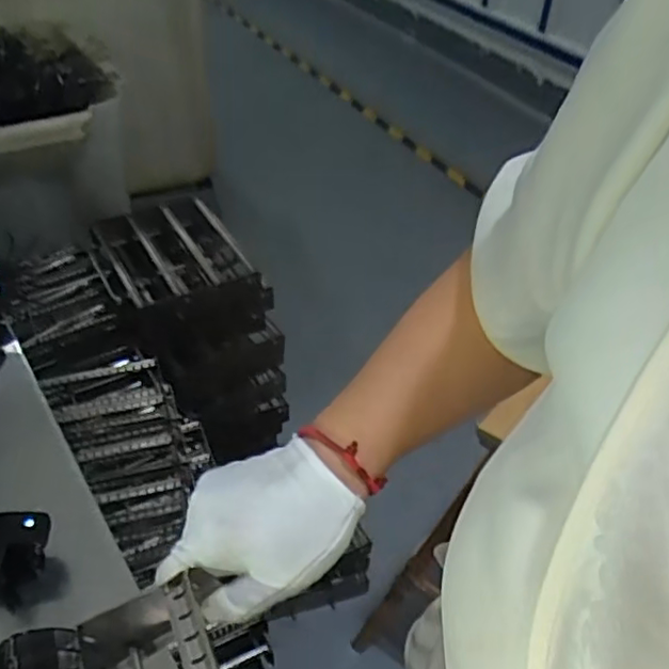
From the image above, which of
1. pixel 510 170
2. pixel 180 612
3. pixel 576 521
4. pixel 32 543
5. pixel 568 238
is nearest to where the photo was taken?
pixel 576 521

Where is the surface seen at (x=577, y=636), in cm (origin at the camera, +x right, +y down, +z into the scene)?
(7.0, 8.8, 19.6)

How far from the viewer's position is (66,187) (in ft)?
4.666

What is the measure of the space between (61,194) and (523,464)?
1370 mm

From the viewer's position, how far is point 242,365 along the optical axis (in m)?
1.451

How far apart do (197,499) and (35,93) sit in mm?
1340

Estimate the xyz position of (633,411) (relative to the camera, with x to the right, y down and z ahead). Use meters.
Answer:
(0.084, 0.023, 0.203)

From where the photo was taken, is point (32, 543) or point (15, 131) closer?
point (32, 543)

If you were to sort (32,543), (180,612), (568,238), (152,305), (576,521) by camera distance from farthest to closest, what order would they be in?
(152,305)
(32,543)
(180,612)
(568,238)
(576,521)

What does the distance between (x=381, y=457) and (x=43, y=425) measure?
0.435 metres

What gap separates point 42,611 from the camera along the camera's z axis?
1.726 feet

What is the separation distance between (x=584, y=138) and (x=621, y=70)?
0.029 metres

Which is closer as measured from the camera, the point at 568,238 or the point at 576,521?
the point at 576,521

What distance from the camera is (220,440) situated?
151.4cm

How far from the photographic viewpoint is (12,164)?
1.317 m

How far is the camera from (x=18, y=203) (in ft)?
4.507

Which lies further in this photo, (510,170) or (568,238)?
(510,170)

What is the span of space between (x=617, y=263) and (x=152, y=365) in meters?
0.835

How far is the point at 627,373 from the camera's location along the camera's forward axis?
0.209 metres

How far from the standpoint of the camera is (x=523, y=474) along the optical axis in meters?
0.249

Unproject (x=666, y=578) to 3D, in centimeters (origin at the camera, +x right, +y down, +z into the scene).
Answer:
(9.1, 6.8, 19.1)

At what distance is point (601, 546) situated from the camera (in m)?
0.199

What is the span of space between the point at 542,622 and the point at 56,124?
1.321 metres
